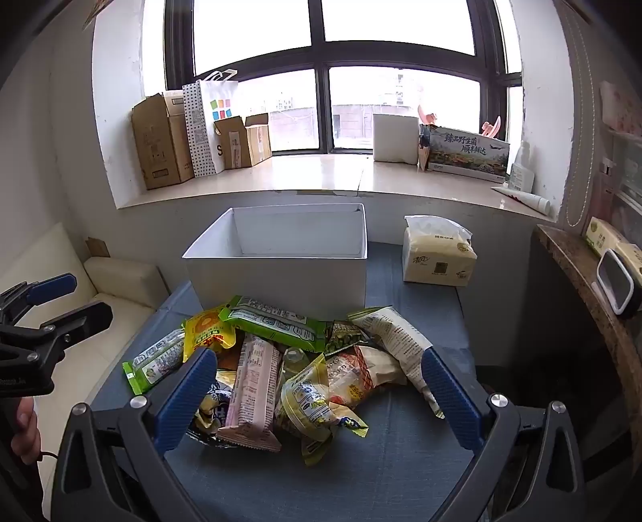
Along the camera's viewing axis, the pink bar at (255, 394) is 24.3 centimetres out.
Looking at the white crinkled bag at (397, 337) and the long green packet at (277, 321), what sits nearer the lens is the white crinkled bag.
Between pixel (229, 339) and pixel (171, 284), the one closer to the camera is pixel (229, 339).
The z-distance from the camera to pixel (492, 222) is 46.1 centimetres.
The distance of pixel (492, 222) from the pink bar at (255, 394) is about 58.6 centimetres.
